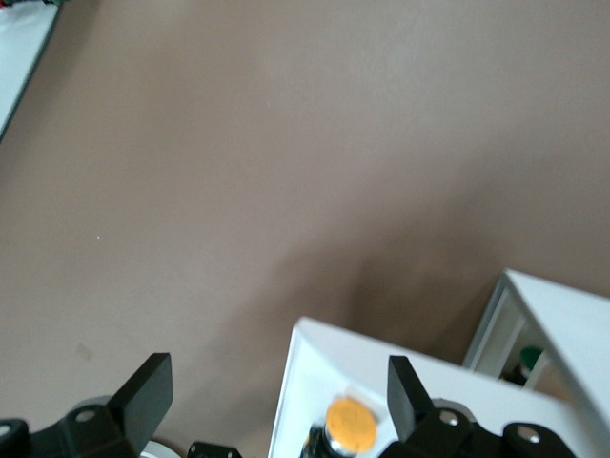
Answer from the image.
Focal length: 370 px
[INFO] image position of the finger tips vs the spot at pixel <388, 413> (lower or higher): higher
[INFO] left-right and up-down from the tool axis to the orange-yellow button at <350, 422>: right: 4.1 centimetres, down: 8.2 centimetres
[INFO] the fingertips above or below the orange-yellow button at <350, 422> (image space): above
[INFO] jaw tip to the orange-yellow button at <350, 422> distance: 12.2 centimetres
